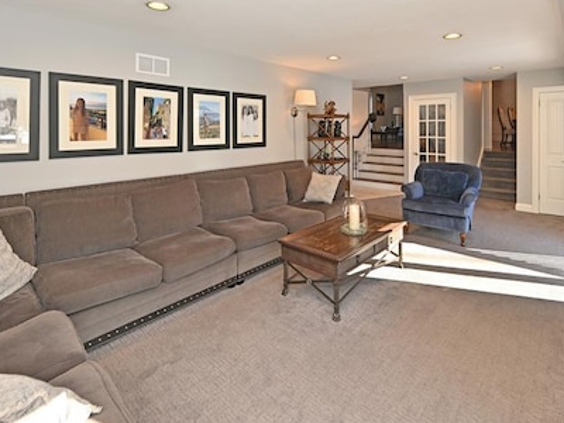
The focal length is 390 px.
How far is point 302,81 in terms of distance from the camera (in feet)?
19.1

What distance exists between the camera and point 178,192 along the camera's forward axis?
3.71 meters

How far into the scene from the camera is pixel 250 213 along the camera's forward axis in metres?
4.40

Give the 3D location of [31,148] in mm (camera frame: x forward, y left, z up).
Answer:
(3099, 1973, 496)

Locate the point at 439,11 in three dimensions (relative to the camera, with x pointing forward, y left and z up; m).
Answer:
(3.11, -1.28, 1.63)

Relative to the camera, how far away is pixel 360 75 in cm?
637

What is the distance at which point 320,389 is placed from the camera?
2057 mm

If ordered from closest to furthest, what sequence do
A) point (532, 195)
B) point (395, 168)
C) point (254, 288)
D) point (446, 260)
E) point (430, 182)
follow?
point (254, 288)
point (446, 260)
point (430, 182)
point (532, 195)
point (395, 168)

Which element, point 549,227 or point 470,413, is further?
point 549,227

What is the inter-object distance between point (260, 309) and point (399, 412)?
1387 mm

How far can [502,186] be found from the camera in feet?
25.2

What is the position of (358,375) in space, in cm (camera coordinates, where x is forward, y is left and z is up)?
(217, -43, -92)

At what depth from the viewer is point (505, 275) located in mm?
3591

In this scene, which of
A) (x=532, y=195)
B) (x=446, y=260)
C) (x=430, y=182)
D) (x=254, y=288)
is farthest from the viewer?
(x=532, y=195)

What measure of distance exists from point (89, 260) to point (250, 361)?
1.43 meters

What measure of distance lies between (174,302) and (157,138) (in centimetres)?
178

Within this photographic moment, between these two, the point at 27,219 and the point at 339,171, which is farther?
the point at 339,171

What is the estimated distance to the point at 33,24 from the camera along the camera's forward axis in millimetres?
3034

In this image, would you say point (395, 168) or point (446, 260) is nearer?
point (446, 260)

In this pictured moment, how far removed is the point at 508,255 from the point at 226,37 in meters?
3.75

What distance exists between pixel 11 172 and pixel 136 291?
55.9 inches

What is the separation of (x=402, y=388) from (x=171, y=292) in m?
1.76

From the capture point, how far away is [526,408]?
6.12ft
